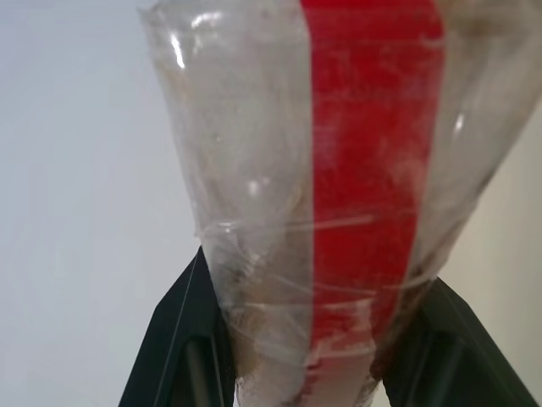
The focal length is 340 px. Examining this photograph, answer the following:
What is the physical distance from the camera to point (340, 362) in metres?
0.066

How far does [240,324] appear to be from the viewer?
0.063 meters

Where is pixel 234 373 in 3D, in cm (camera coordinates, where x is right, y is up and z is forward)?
(-0.8, -3.6, 7.1)

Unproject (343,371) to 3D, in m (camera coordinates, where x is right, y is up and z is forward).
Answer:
(0.015, -0.034, 0.067)

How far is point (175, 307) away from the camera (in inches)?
2.69

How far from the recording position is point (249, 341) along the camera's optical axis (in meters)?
0.065

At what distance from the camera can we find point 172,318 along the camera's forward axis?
0.216ft

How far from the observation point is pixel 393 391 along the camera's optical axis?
0.232 ft

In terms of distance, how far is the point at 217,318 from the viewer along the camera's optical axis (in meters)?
0.063

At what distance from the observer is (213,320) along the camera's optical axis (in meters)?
0.062

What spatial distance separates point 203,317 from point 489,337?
0.191 feet

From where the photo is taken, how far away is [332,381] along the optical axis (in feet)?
0.222

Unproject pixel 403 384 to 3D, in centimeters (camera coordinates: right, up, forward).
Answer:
(2.8, -3.7, 6.9)
